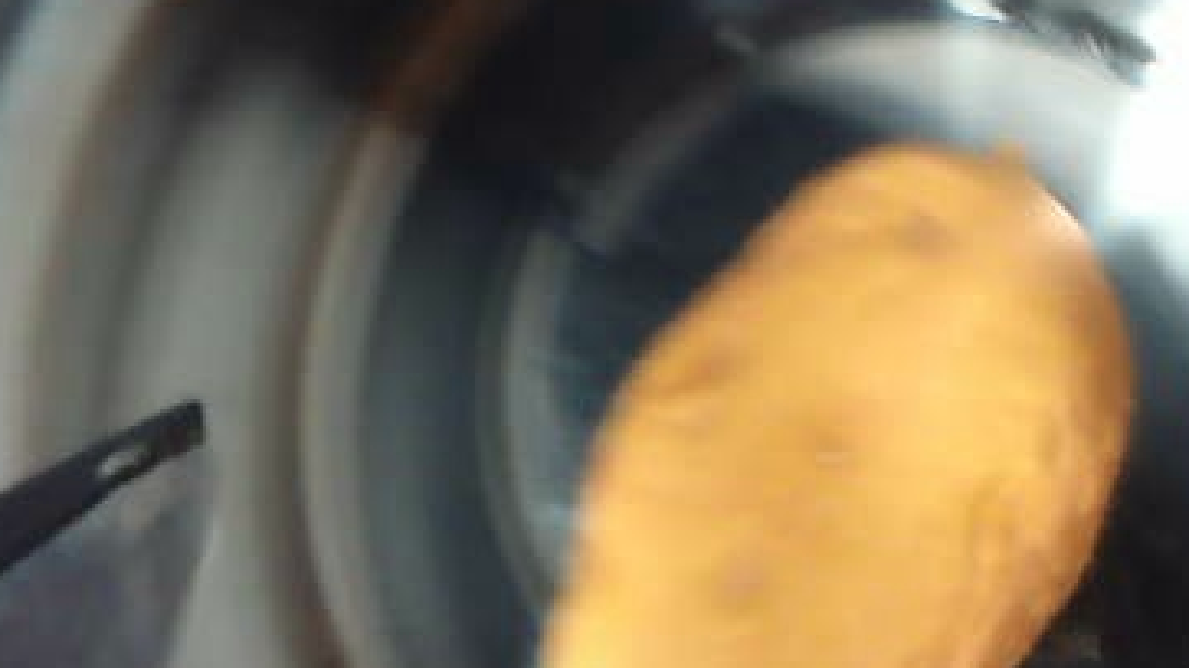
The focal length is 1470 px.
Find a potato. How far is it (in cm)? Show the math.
Pixel: (853, 473)
Edges: (646, 348), (1029, 645)
Apparent span = √((1029 - 646)² + (645 - 348)²) = 485 px
Actual span ≈ 6.0 cm
Depth = focal length · actual span / apparent span = 1470 · 6.0 / 485 = 18.2 cm
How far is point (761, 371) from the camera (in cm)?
17.8
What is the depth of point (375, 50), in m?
0.226
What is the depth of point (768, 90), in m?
0.259
